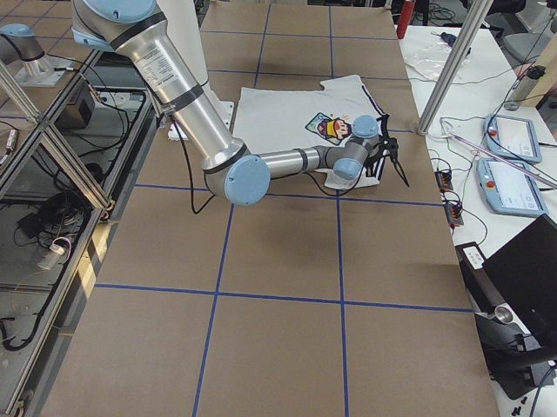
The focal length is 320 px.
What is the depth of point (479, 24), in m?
1.025
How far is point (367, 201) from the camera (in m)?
1.231
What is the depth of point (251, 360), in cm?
91.3
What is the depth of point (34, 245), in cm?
192.1
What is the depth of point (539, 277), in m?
0.828
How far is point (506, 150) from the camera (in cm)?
148.5
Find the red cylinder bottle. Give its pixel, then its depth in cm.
(406, 14), 199.7 cm
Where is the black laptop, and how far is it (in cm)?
(513, 291), 92.7 cm
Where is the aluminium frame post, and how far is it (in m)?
(453, 64), 1.154 m
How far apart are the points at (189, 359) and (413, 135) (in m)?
1.257
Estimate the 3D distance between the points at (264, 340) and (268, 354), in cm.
4.0
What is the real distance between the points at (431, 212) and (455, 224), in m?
0.160
